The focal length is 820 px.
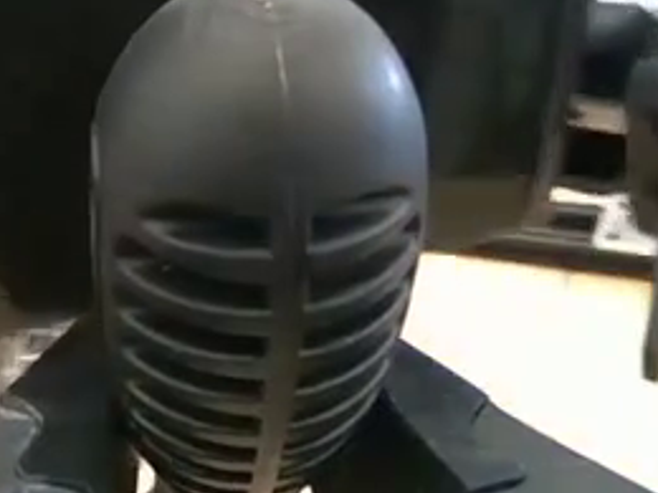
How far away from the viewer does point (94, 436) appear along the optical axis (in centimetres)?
6.6

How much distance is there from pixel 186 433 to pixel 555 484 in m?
0.03

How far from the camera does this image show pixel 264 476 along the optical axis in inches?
3.07

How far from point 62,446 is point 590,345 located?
0.50 m

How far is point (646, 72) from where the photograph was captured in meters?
0.24

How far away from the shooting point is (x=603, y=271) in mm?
617

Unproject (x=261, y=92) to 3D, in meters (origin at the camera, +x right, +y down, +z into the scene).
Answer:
(-0.005, -0.012, 0.061)

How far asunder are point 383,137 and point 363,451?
0.108 feet

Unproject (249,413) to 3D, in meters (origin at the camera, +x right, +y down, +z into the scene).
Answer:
(-0.007, 0.014, 0.071)

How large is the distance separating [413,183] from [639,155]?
19.6cm

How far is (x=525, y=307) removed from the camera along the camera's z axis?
1.886 ft

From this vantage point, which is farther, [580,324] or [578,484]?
[580,324]

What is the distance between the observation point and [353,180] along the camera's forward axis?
0.208ft

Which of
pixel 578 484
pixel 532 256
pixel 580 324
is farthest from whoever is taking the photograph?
pixel 532 256

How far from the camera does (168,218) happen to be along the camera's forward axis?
63 mm

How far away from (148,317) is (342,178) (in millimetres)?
20

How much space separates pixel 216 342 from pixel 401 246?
1.7 cm

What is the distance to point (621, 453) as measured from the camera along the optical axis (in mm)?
444

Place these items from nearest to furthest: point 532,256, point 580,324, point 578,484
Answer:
point 578,484 → point 580,324 → point 532,256

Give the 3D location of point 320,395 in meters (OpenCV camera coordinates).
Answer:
(-0.001, 0.013, 0.071)

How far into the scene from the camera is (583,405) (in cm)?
48.0
